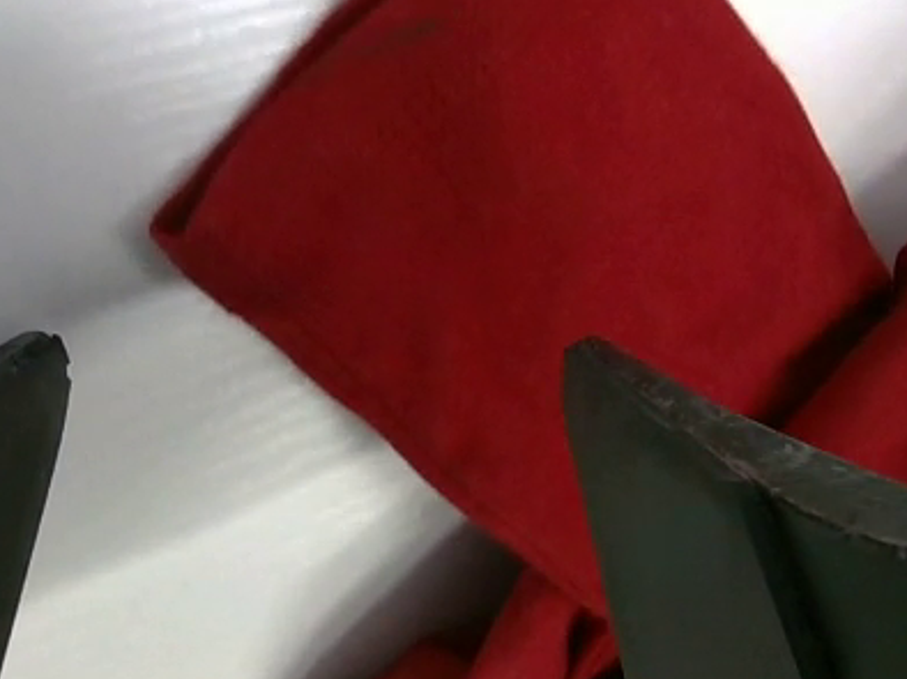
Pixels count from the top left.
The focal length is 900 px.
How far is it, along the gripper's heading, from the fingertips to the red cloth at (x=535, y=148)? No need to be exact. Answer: 0.04m
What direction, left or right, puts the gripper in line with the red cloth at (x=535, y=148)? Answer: Right
